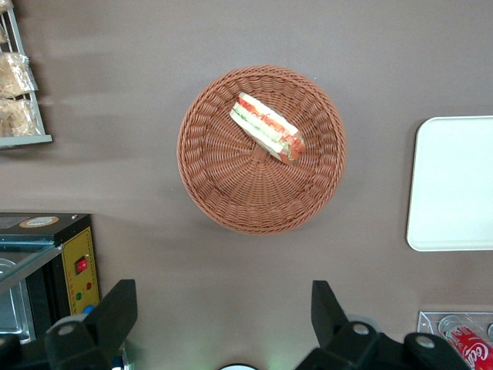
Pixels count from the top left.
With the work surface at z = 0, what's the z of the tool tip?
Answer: 42.8 cm.
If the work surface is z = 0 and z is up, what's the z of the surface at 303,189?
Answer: 1.6 cm.
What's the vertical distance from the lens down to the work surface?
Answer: 57.5 cm.
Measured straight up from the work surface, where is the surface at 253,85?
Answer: 2.9 cm.
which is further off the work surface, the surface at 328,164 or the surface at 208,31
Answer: The surface at 328,164.
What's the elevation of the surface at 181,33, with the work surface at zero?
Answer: 0.0 cm.
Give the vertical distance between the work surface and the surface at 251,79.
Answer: 4.5 cm.
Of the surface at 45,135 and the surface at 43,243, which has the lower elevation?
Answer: The surface at 45,135.
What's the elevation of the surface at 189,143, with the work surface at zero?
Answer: 4.4 cm.
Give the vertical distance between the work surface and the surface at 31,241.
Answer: 12.5 cm.
